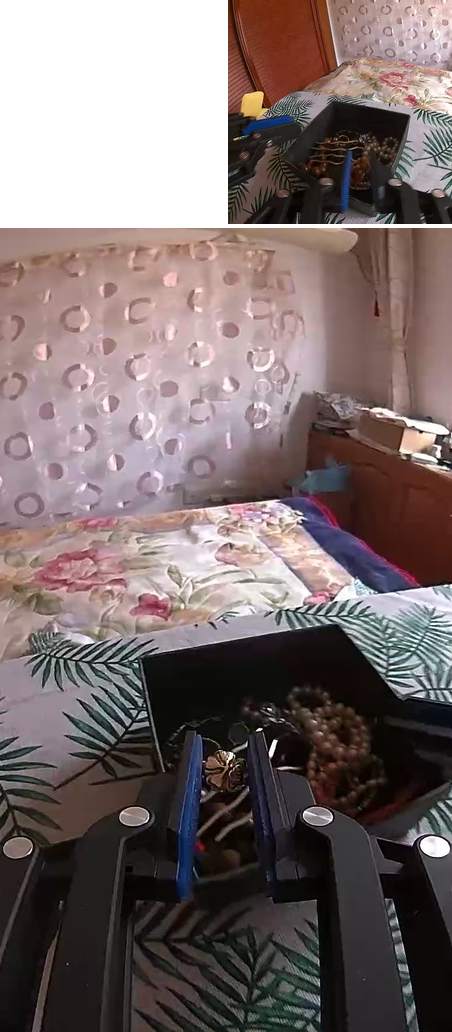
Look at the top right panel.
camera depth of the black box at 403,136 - 145 millimetres
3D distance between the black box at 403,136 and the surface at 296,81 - 1070 millimetres
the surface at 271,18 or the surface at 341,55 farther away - The surface at 341,55
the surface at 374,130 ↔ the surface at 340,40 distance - 2220 millimetres
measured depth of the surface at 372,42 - 1873 millimetres
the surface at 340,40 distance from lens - 2093 millimetres
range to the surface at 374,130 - 213 millimetres
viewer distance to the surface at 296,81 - 1091 millimetres
